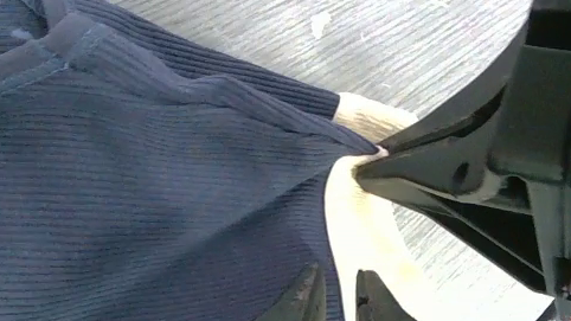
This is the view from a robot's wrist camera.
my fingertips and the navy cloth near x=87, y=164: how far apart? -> 8 centimeters
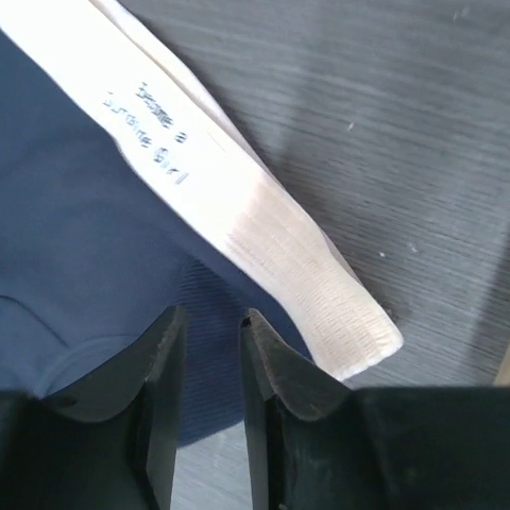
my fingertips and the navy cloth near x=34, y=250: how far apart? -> 13 centimeters
